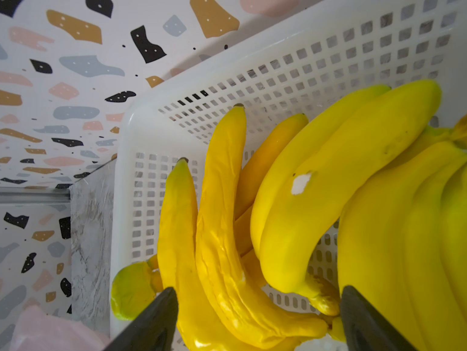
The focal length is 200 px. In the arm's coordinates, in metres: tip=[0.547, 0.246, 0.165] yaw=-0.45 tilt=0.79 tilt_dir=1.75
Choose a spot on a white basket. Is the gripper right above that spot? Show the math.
White basket: at (149, 132)
Where the gripper would land: (296, 273)
Gap right in the picture ≈ -0.175 m
Gap up in the picture ≈ 0.120 m
Picture right, in the arm's axes = (cos(yaw), sin(yaw)) = (cos(-0.45), sin(-0.45)) = (0.900, -0.435)
Picture up, in the arm's axes = (-sin(yaw), cos(yaw)) = (0.435, 0.900)
Move = gap right · picture right + gap up · picture up = -0.175 · (0.900, -0.435) + 0.120 · (0.435, 0.900) = (-0.105, 0.184) m
Target = tip + move = (0.547, 0.246) + (-0.105, 0.184) = (0.442, 0.430) m
Length of the move = √((-0.105)² + 0.184²) = 0.212 m
Lined up (within 0.02 m)? 0.212 ≥ 0.02, so no
